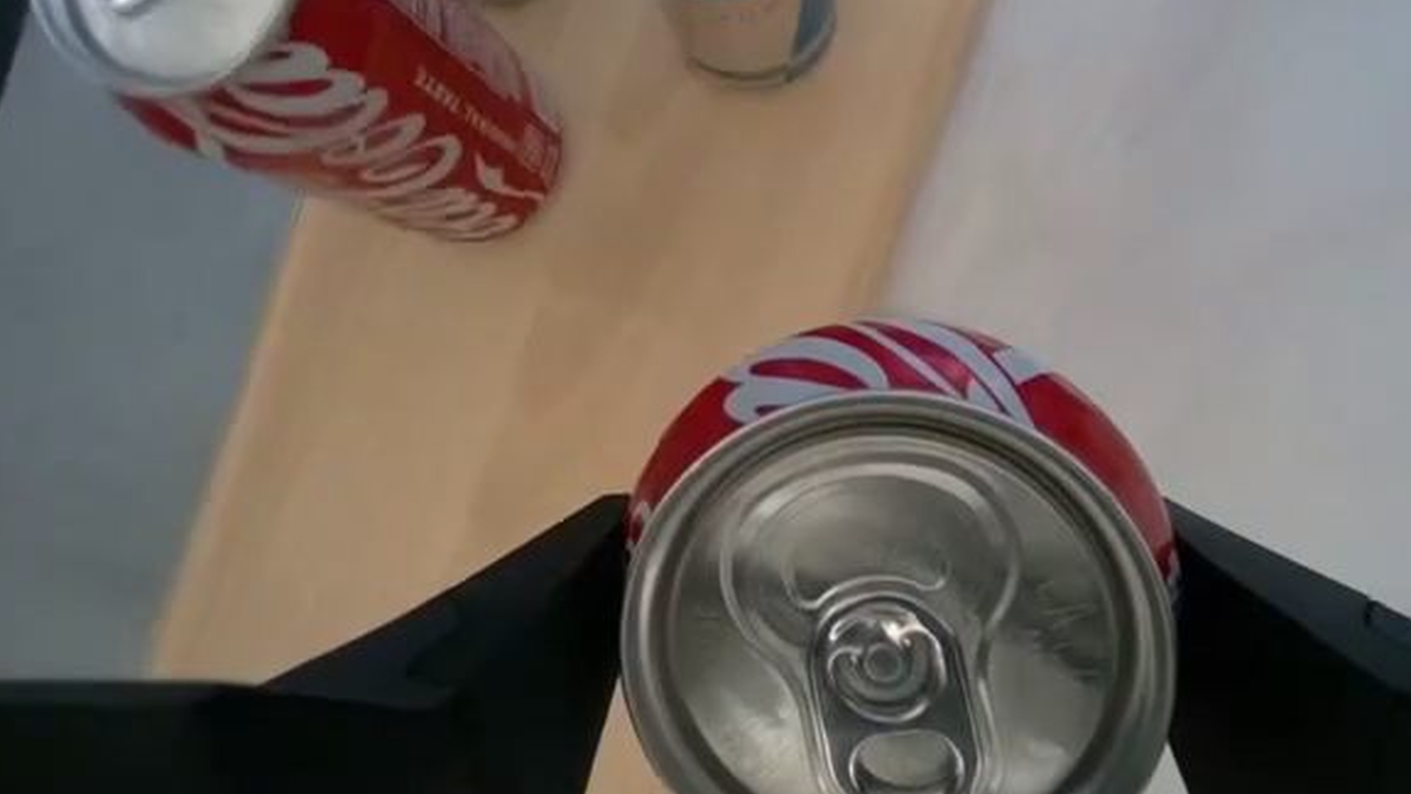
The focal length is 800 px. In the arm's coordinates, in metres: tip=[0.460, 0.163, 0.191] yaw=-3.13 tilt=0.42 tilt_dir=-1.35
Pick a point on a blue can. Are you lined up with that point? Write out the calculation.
Blue can: at (745, 1)
Where the gripper would land: (839, 542)
Error right in the image ≈ -0.023 m
Error up in the image ≈ 0.121 m
Image right, in the arm's axes = (cos(yaw), sin(yaw)) = (cos(-3.13), sin(-3.13)) = (-1.000, -0.012)
Image up, in the arm's axes = (-sin(yaw), cos(yaw)) = (0.012, -1.000)
Move = error right × image right + error up × image up = -0.023 × (-1.000, -0.012) + 0.121 × (0.012, -1.000) = (0.024, -0.121) m
Target = tip + move = (0.460, 0.163) + (0.024, -0.121) = (0.484, 0.042) m
Distance to move = √(0.024² + (-0.121)²) = 0.123 m
Lined up (within 0.02 m)? 0.123 ≥ 0.02, so no
